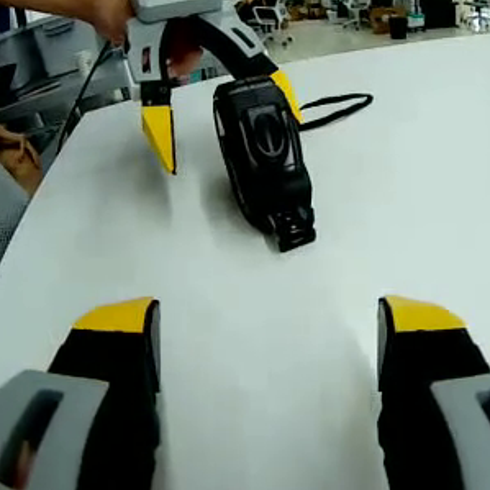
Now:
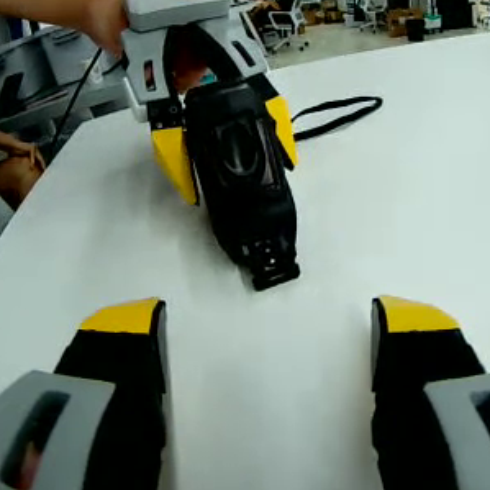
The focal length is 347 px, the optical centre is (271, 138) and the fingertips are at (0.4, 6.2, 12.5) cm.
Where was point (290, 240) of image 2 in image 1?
[308, 209]
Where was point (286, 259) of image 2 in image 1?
[305, 225]
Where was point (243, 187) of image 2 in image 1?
[268, 167]
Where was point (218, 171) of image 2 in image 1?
[250, 153]
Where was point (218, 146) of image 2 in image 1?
[252, 132]
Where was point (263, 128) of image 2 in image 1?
[287, 118]
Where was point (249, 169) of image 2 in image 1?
[277, 152]
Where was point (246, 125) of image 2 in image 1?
[274, 115]
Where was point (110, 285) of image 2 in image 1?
[124, 271]
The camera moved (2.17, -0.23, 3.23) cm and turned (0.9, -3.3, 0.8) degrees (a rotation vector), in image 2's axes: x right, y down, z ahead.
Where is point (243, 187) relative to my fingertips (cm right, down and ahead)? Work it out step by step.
Same point in image 1: (268, 167)
Lens distortion: small
Corrected for the turn = (268, 167) rotated by (-0.9, 3.3, -0.8) degrees = (288, 172)
Disparity in x = 288 - 243 = 45 px
Pixels from centre = 288 - 271 = 17 px
Depth = (focal length * move right - pixels from centre * move ahead) / disparity = (347 * 2.17 - 17 * 3.23) / 45 = (752.99 - 54.91) / 45 = 698.08 / 45 = 15.5 cm
Right of the camera = (x - centre x) * depth / focal length = (243 - 271) * 15.5 / 347 = -1.3 cm
Down from the camera = (y - centre y) * depth / focal length = (187 - 138) * 15.5 / 347 = 2.2 cm
Offset = (right, down, depth) - fingertips = (-1.3, 2.2, 15.5) - (0.4, 6.2, 12.5) = (-1.7, -4.0, 3.0) cm
Is that point where the fingertips would close? no
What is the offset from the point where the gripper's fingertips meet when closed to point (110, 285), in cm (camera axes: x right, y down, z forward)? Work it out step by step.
Same point in image 1: (124, 271)
Lens distortion: too large to triangulate
Depth ≈ 16.9 cm
Right of the camera ≈ -9.1 cm
Down from the camera ≈ 8.4 cm
Offset = (right, down, depth) - fingertips = (-9.1, 8.4, 16.9) - (0.4, 6.2, 12.5) = (-9.5, 2.2, 4.4) cm
Is that point where the fingertips would close? no
